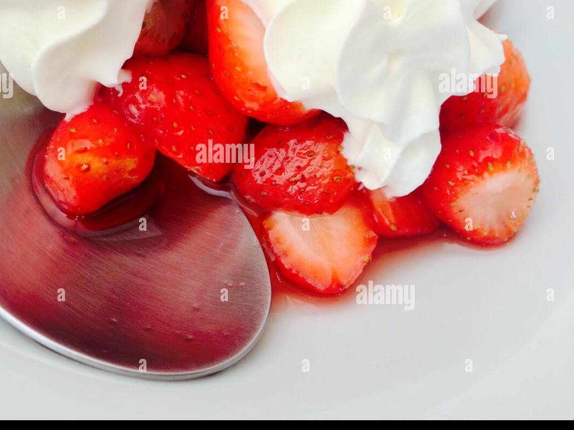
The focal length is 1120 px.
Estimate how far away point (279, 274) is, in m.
0.195
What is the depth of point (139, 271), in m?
0.183
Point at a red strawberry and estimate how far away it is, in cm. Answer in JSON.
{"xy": [243, 48], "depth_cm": 18.1}
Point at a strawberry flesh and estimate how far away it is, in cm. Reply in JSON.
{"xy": [482, 183], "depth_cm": 19.1}
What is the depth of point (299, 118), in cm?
18.7
